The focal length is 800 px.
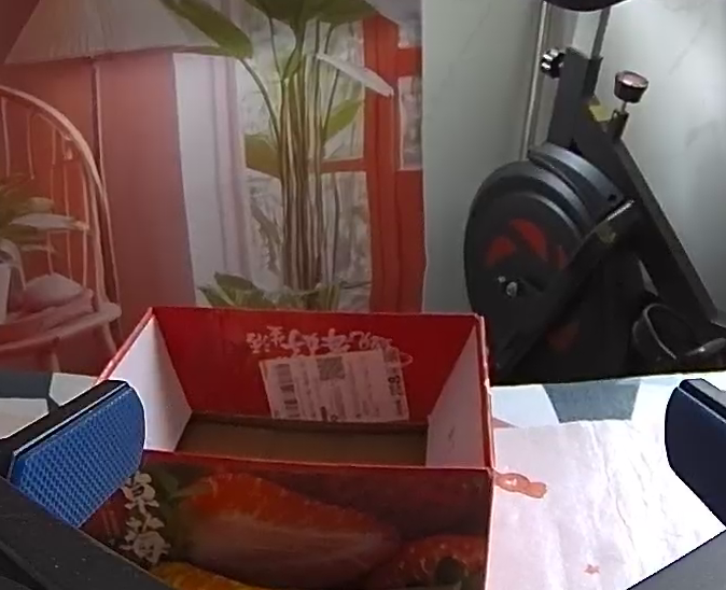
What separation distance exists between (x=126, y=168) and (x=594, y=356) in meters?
0.852

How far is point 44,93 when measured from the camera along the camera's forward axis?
96.1 centimetres

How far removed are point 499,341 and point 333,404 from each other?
88.3 centimetres

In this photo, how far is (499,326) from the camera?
1.586 m

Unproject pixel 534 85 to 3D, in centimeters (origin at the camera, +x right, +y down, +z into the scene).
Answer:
(37.2, -45.1, 167.8)

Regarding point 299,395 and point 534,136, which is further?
point 534,136

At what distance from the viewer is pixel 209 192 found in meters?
1.120

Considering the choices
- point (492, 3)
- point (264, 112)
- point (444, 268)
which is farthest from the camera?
point (444, 268)

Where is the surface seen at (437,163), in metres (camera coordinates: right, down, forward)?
(0.156, -0.274, 1.661)

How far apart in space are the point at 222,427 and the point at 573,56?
0.854 metres

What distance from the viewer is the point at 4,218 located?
0.999 meters

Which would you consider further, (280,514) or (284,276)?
(284,276)

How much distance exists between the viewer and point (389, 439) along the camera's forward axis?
2.461 ft

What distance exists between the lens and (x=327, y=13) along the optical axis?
43.14 inches

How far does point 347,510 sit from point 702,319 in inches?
32.27

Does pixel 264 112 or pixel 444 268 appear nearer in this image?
pixel 264 112

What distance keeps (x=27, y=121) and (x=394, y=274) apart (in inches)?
24.75

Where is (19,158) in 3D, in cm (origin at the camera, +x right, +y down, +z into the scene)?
(-45.2, -16.8, 97.9)

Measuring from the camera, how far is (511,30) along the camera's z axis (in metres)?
1.628

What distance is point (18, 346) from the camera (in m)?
1.072

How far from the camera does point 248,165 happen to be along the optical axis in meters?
1.130

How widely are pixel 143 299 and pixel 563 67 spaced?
773 mm

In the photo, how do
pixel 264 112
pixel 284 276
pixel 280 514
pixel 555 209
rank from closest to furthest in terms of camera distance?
pixel 280 514 → pixel 264 112 → pixel 284 276 → pixel 555 209
